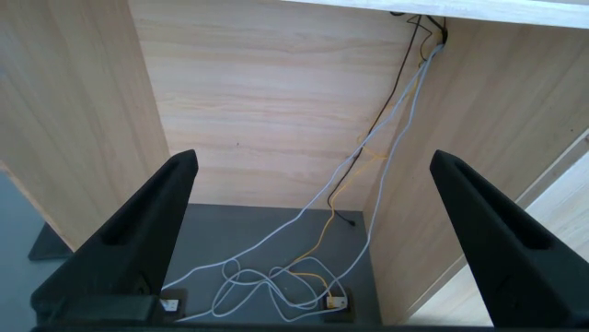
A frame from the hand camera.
What's the distance to point (186, 37) from the camera position?
1) 0.76 m
2) 0.38 m
3) 1.49 m
-> 1) 0.76 m
How much is the distance from point (259, 231) to point (186, 37)?
1) 0.69 m
2) 1.88 m
3) 1.14 m
-> 1) 0.69 m
Tell me by how much point (302, 160) is farther from the camera than point (106, 115).
1) 2.42 m
2) 1.33 m
3) 0.73 m
4) 0.40 m
-> 4) 0.40 m
Taking 0.7 m as the threshold, is point (259, 231) beyond it from the camera?
1) Yes
2) No
-> 1) Yes
Let me know the depth of point (377, 154).
1) 0.59 m
2) 1.02 m
3) 0.34 m
-> 2) 1.02 m
distance camera point (346, 206)
1) 0.25 m
2) 0.71 m
3) 0.42 m
4) 1.21 m
-> 4) 1.21 m
Camera distance of point (527, 17)?
1) 0.26 m
2) 0.16 m
3) 0.10 m
4) 0.06 m
-> 1) 0.26 m
